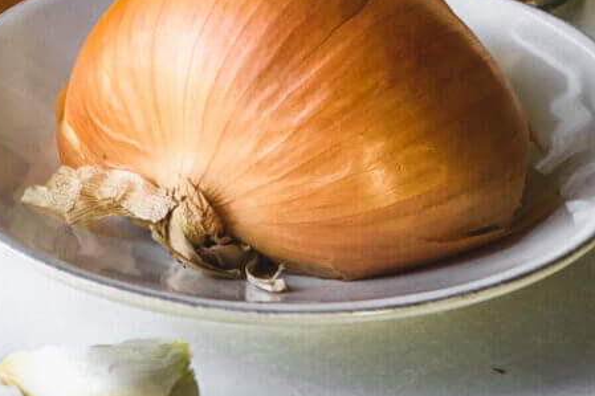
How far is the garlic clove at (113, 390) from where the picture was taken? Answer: 518 mm.
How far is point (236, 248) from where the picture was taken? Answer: 556 mm.
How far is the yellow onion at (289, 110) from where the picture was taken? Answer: 549 mm.
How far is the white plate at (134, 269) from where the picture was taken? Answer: 564 mm.
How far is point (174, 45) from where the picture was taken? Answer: 564 mm.
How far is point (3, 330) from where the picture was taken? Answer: 558 mm.
